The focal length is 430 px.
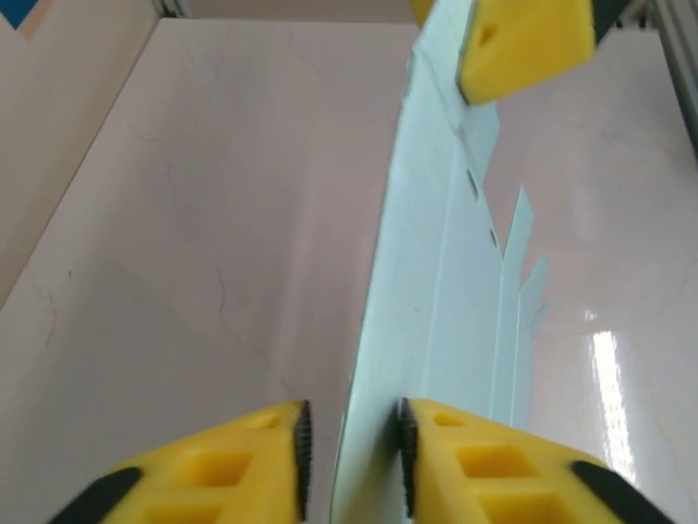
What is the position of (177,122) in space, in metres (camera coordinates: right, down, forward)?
(-0.219, -0.176, 0.543)

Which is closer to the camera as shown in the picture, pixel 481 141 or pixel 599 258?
pixel 481 141

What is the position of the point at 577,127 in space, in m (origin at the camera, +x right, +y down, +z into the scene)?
(0.266, -0.156, 0.496)

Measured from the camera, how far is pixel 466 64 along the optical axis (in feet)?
0.396

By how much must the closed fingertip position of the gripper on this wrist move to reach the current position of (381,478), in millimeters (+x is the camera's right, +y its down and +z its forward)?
(5, 14, 2)

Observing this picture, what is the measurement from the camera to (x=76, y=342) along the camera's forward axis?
410 mm

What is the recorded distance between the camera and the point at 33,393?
389 millimetres

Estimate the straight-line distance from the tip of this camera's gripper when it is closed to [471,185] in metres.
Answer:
0.095

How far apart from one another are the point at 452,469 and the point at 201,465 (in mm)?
41

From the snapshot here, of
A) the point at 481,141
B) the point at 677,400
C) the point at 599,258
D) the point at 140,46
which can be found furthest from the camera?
the point at 140,46

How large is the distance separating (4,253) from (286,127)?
0.336m

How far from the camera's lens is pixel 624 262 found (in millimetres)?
411

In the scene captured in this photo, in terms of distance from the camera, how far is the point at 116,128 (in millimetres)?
545

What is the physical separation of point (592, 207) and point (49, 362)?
0.559 meters

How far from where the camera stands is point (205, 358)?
39.5cm

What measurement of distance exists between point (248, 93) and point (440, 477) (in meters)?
0.577

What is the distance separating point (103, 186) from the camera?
501 mm

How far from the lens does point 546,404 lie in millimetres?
356

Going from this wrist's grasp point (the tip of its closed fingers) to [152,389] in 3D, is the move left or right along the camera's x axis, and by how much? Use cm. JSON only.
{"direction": "left", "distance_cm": 18.0}

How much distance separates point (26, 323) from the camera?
0.423 metres

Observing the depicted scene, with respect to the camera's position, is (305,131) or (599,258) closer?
(599,258)

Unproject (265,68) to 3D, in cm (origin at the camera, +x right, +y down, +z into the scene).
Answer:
(-11.4, -26.3, 58.1)

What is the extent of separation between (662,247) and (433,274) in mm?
410

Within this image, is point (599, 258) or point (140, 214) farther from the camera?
point (140, 214)

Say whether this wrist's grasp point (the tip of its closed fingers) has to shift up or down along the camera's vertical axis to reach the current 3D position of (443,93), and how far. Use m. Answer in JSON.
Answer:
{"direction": "up", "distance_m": 0.081}

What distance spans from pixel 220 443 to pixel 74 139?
587mm

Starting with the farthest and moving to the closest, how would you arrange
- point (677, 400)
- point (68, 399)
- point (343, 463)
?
point (68, 399) → point (677, 400) → point (343, 463)
